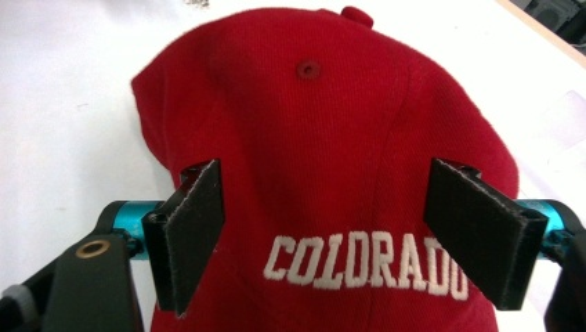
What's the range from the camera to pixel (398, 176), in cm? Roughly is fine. 10 centimetres
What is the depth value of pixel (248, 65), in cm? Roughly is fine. 11 centimetres
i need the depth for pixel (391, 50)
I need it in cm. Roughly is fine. 11 centimetres
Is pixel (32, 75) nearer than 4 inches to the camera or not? no
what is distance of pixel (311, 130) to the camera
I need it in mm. 103 millimetres
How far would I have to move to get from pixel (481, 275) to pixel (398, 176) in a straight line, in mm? 39 millimetres
